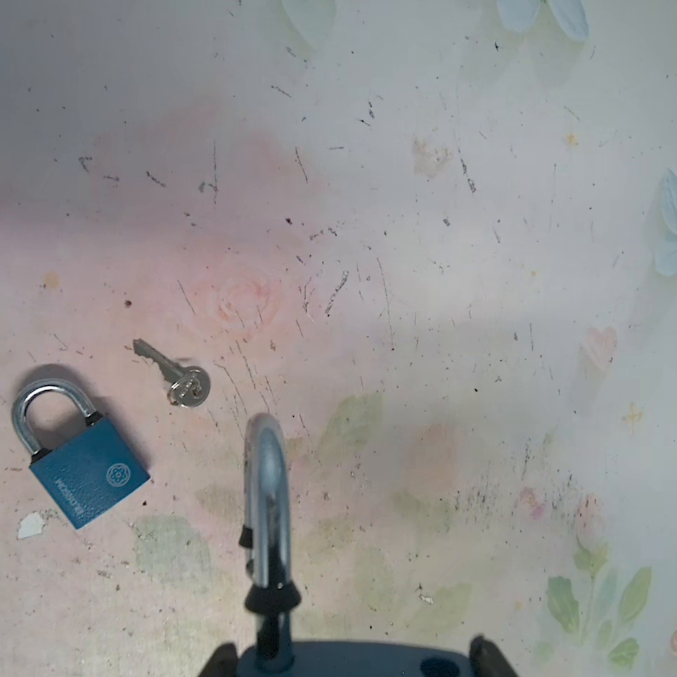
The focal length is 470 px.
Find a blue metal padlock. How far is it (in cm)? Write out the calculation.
Location: (91, 472)
Edge pixels: (28, 386), (113, 504)
Size in pixels = sqrt((113 - 28)^2 + (504 - 386)^2) = 145 px
True size: about 6.3 cm
Distance from the camera = focal length * true size / size in pixels = 470 * 6.3 / 145 = 20.4 cm
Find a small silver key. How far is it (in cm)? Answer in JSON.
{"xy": [190, 381], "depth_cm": 24.2}
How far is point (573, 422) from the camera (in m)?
0.360
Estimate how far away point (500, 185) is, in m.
0.325
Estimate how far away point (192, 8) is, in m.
0.240
